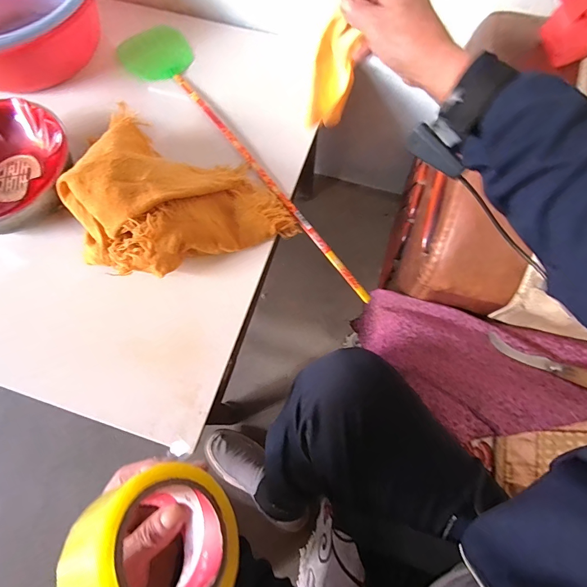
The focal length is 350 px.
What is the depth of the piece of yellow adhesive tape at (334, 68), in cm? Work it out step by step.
Opposite edges: (340, 9), (316, 127)
Physical size ~ 15.6 cm
Apparent size = sqrt((340 - 316)**2 + (127 - 9)**2) = 120 px
Depth = focal length * physical size / apparent size = 350 * 15.6 / 120 = 45.5 cm
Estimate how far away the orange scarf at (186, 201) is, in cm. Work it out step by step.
Opposite edges: (99, 138), (294, 235)
Physical size ~ 33.3 cm
Apparent size = sqrt((294 - 99)**2 + (235 - 138)**2) = 218 px
Depth = focal length * physical size / apparent size = 350 * 33.3 / 218 = 53.5 cm
